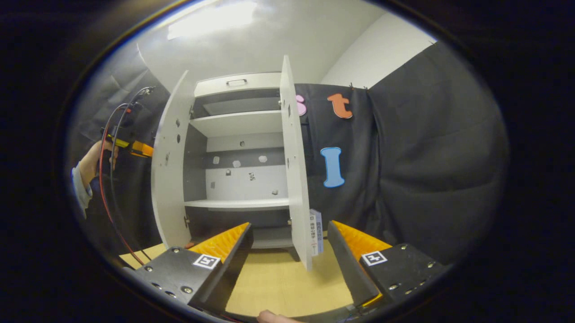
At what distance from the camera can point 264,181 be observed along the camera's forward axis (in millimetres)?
833

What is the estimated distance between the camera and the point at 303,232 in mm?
309

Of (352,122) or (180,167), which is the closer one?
(180,167)

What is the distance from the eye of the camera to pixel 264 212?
0.810 m

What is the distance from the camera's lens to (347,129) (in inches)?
39.91

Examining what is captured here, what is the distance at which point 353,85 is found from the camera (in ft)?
3.852

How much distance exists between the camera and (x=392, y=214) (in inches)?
31.47

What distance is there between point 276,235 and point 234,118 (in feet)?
2.235

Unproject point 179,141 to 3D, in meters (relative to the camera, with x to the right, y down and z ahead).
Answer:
(-0.459, -0.114, 0.472)

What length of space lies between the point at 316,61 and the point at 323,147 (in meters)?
1.935

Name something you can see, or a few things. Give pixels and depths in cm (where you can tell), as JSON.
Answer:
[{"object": "white shoe cabinet", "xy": [237, 83], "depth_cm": 62.1}, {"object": "red cable", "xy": [101, 189]}, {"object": "wooden floor", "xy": [278, 282]}]

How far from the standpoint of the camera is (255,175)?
83.4cm

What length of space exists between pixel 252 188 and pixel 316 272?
0.619 metres

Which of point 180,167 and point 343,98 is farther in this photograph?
point 343,98

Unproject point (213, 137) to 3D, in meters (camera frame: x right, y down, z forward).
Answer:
(-0.489, -0.206, 0.830)

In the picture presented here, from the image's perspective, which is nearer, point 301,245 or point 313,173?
point 301,245

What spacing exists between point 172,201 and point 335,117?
3.830ft

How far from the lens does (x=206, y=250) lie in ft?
0.266
